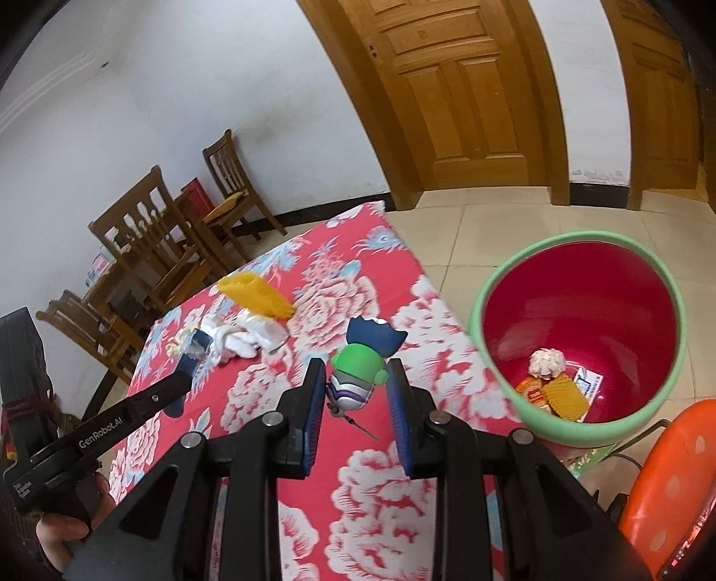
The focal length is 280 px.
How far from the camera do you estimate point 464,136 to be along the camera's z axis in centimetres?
122.1

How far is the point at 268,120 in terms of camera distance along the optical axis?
1397mm

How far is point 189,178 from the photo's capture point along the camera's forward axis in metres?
2.094

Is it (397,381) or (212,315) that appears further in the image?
(212,315)

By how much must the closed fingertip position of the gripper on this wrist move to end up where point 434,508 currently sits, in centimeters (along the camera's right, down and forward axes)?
(4.9, 9.9, 0.3)

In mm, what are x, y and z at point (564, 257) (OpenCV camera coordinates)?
(263, -49, 271)

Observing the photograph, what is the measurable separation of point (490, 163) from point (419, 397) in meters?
1.567

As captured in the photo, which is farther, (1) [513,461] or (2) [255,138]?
(2) [255,138]

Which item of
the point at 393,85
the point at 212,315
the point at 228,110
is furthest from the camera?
the point at 228,110

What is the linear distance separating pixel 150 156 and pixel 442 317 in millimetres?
3220

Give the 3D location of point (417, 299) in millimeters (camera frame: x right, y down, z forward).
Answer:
(61, 3, 268)

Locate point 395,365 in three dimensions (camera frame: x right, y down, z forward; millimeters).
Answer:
(17, 30, 115)

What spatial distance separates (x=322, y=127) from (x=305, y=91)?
24.2 cm

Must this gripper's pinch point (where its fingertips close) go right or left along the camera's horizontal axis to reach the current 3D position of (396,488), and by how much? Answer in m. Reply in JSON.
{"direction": "right", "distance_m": 0.026}

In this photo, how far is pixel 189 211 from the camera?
48.89 inches

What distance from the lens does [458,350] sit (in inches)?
8.23

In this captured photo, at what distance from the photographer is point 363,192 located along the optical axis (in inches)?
62.59

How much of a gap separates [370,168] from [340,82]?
0.531 meters

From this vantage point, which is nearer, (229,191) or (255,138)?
(255,138)

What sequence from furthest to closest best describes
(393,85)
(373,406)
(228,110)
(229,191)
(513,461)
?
1. (229,191)
2. (228,110)
3. (393,85)
4. (373,406)
5. (513,461)

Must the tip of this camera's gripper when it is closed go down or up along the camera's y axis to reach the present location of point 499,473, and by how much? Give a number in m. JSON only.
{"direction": "down", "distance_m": 0.017}

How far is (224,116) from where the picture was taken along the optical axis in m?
1.458

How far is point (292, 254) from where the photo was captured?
45.4 cm

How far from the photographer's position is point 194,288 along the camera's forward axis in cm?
116.5

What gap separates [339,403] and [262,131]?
1.863m

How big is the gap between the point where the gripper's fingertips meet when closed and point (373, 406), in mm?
93

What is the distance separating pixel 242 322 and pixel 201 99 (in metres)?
2.068
